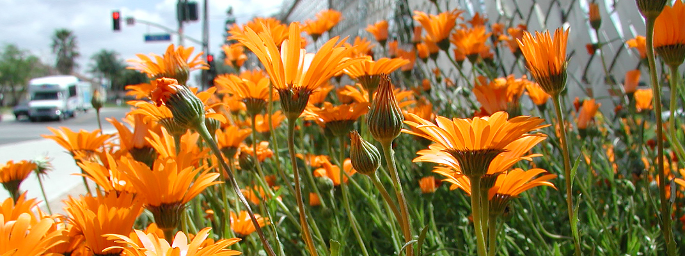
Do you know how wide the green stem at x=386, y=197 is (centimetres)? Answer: 0.4 cm
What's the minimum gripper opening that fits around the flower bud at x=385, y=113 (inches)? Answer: 0.7 in
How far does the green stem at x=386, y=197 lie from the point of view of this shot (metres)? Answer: 0.332 m
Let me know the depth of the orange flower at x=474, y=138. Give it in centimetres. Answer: 32.2 cm
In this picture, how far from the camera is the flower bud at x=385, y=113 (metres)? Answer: 0.337 m
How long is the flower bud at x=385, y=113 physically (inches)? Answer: 1.4 in
